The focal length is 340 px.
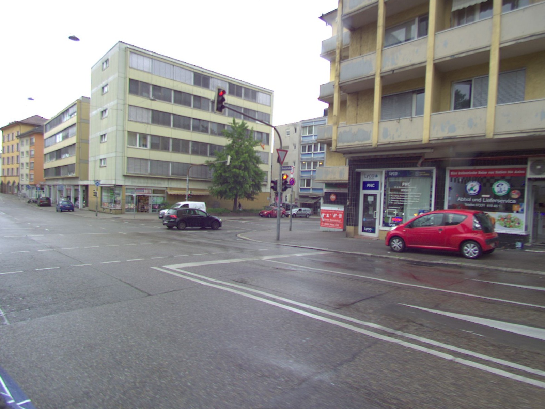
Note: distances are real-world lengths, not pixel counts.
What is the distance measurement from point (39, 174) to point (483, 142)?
90.6 m

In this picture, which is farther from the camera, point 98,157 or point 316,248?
point 98,157

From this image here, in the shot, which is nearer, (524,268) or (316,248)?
(524,268)

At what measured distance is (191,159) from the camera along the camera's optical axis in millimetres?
45031

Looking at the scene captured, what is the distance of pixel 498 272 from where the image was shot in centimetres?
906

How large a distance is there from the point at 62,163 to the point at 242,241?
54.3m

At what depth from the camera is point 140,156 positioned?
40.4 metres

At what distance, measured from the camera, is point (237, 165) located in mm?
41351

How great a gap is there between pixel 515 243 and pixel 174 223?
17.7m

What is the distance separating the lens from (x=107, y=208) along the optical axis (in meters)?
41.2

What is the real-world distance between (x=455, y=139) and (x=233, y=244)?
9.22 m

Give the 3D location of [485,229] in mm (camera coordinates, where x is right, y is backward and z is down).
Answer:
(6393, -10336, 716)

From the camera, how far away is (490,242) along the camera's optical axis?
1012cm

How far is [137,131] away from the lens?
40.0 meters

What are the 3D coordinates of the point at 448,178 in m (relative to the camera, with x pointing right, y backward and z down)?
(7.04, -13.75, -1.00)

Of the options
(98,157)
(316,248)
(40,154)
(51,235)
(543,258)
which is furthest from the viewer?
(40,154)

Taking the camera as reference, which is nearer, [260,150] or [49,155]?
[260,150]

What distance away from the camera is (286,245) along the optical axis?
14736mm

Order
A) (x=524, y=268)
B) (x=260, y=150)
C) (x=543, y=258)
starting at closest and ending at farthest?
(x=524, y=268) → (x=543, y=258) → (x=260, y=150)

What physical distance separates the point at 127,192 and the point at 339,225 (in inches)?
1091

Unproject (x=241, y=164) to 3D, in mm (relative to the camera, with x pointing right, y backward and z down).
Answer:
(-3813, -41706, -4810)

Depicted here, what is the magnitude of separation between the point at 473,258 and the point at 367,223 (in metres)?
7.25

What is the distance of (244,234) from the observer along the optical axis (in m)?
20.5
